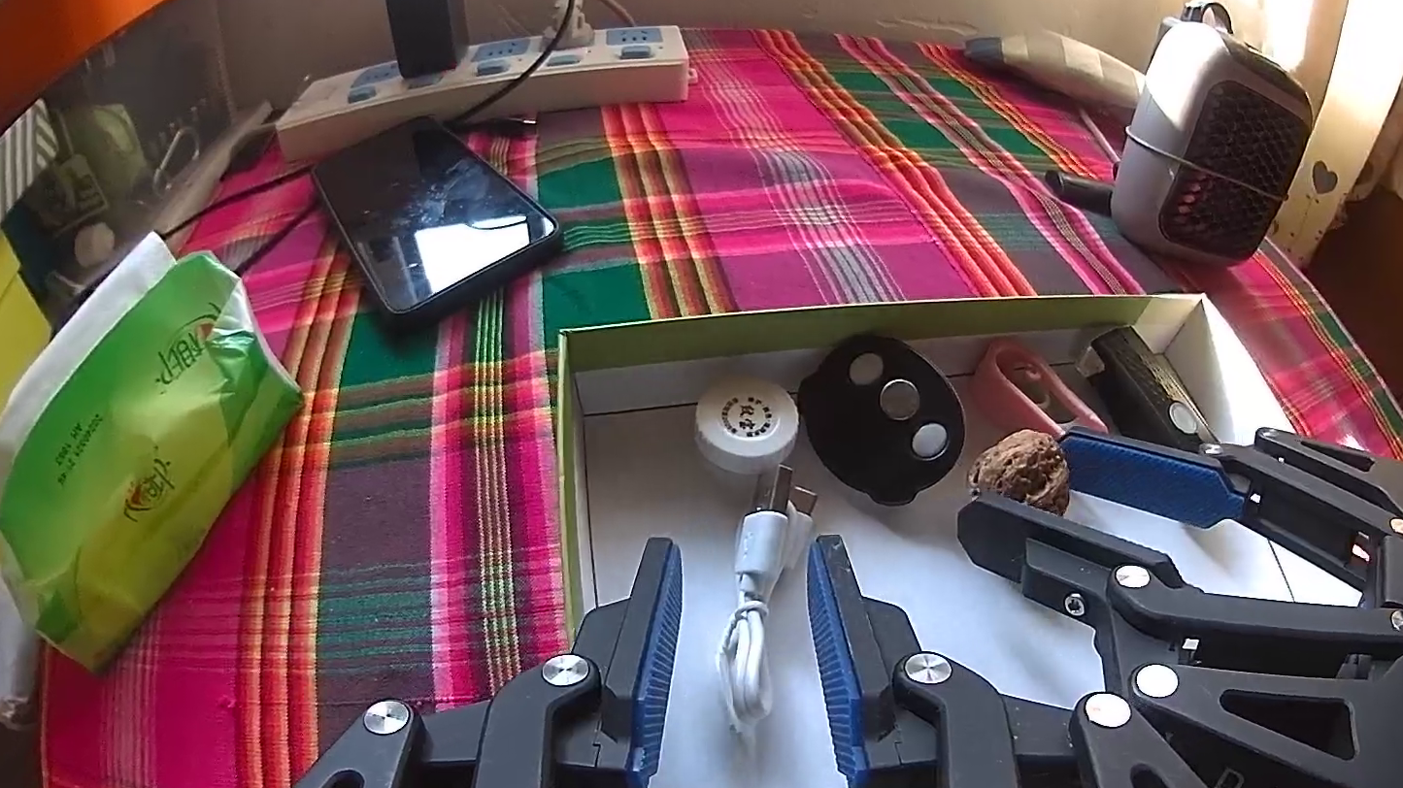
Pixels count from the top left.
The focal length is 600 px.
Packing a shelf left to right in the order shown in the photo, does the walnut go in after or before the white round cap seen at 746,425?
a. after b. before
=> a.
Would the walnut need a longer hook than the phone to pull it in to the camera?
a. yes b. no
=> b.
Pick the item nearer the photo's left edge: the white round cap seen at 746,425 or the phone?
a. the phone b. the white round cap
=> a.
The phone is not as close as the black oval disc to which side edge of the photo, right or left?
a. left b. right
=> b.
